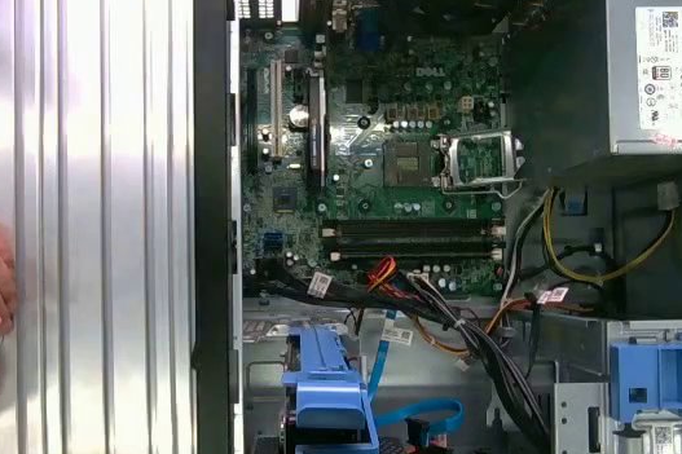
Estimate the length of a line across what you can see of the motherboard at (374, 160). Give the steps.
True size ~ 20.4 cm
Edge pixels: (369, 268), (380, 42)
Size in the image = sqrt((380 - 369)**2 + (268 - 42)**2) = 226 px
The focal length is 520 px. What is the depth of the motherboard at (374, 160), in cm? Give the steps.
Distance from the camera = focal length * true size / size in the image = 520 * 20.4 / 226 = 46.9 cm
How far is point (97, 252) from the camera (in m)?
0.471
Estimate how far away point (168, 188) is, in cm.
47.4
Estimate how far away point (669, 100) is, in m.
0.322
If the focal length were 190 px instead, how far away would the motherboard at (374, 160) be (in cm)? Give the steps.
Distance from the camera = focal length * true size / size in the image = 190 * 20.4 / 226 = 17.2 cm
